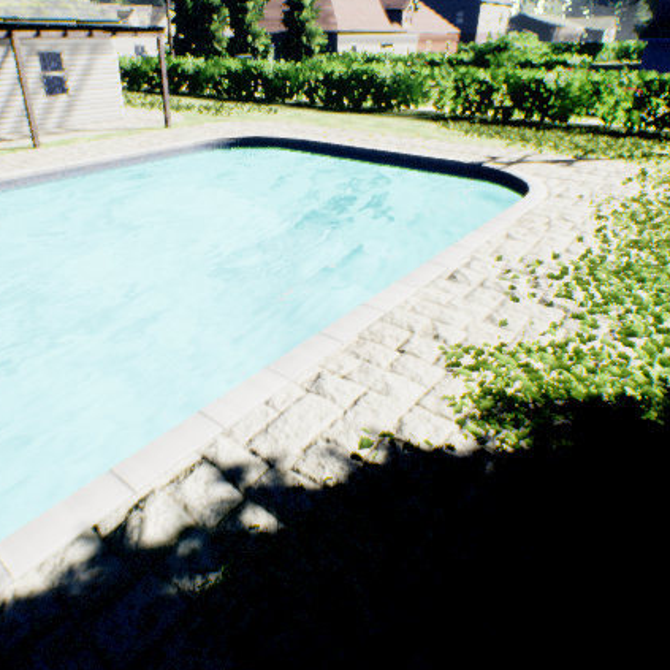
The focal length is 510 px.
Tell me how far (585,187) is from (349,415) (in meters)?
9.25

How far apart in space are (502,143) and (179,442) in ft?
48.3

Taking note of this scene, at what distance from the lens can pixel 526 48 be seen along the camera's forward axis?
38.8 m

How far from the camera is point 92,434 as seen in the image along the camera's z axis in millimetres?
7362

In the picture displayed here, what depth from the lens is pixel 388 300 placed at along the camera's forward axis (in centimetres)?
608

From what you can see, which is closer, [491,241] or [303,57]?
[491,241]

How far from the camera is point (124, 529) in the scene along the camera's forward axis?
3227 millimetres

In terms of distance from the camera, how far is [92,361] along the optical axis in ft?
29.6

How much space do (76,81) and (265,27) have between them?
35.0 meters

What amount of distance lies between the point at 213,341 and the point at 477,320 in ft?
19.2

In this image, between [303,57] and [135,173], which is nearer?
[135,173]

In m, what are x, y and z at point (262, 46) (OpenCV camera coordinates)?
(-6.80, -26.83, 44.52)

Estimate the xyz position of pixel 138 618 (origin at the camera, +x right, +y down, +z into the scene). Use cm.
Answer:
(-107, 152, 278)

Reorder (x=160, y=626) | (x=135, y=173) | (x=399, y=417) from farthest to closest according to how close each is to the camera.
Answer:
(x=135, y=173) > (x=399, y=417) > (x=160, y=626)

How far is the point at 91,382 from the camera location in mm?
8471

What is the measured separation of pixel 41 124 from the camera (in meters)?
16.2

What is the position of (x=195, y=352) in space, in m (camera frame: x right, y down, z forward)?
(-2.73, 0.32, 9.64)

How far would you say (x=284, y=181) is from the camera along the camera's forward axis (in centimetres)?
1630

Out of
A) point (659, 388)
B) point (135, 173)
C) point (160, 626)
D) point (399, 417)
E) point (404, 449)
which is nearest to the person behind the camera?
point (160, 626)

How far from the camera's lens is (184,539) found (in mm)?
3210

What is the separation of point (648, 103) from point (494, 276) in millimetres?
14132

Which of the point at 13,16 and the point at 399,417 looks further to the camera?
the point at 13,16

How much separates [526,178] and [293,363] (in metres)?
8.91
